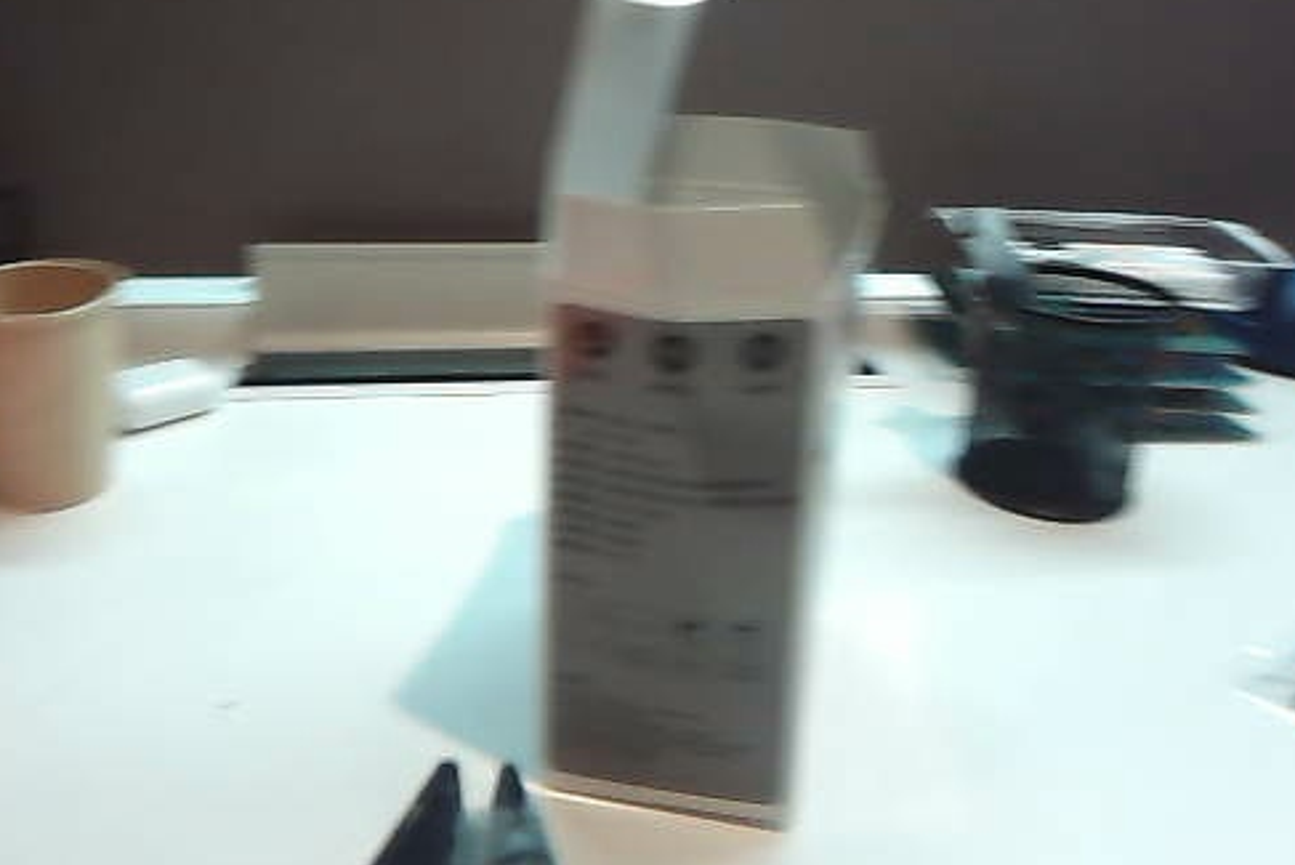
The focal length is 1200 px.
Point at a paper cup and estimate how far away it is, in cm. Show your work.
Pixel: (33, 328)
Endpoints: (29, 262), (29, 509)
Size in the image = 509 − 262 = 247 px
True size ≈ 11.1 cm
Distance = focal length × true size ÷ size in the image = 1200 × 11.1 ÷ 247 = 53.9 cm
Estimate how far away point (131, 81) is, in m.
0.72
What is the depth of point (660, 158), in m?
0.43
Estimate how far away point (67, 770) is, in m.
0.38
